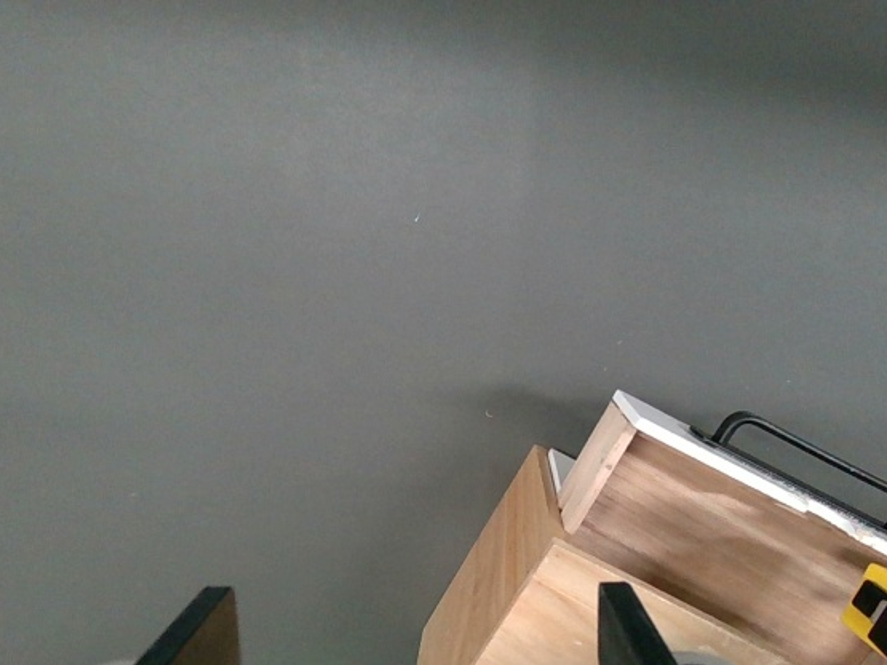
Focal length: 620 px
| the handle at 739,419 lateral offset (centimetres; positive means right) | 22.0 |
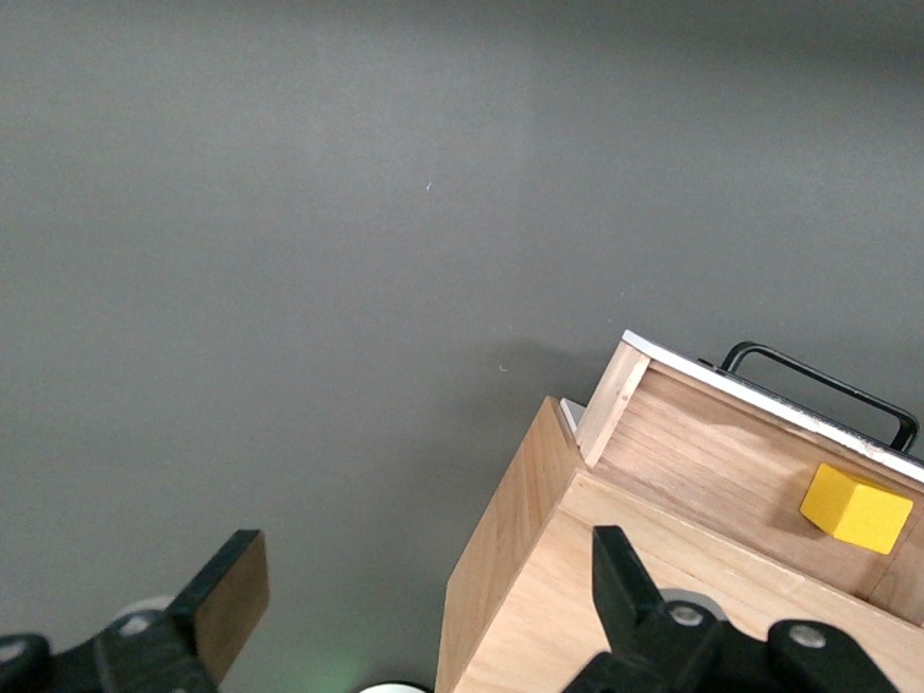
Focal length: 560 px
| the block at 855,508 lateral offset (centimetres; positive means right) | 31.7 |
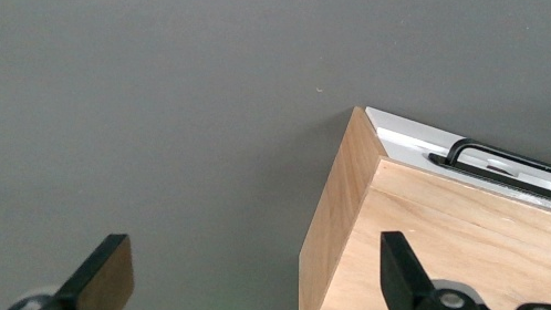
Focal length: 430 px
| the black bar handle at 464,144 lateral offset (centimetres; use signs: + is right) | 20.1 |
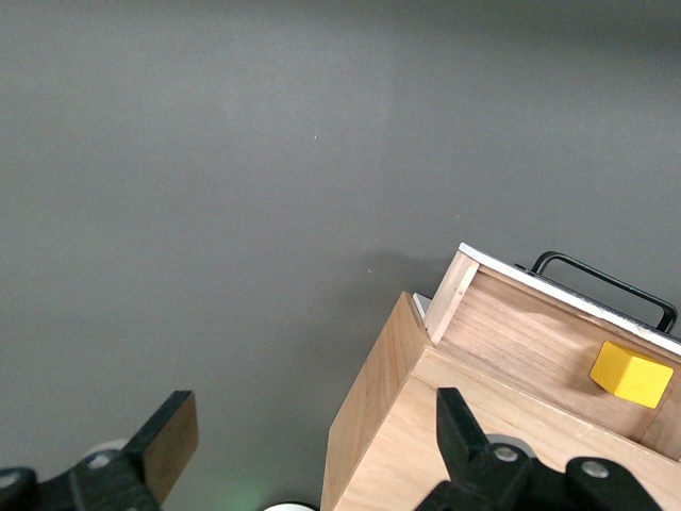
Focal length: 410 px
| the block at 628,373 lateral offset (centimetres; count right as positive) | 31.4 |
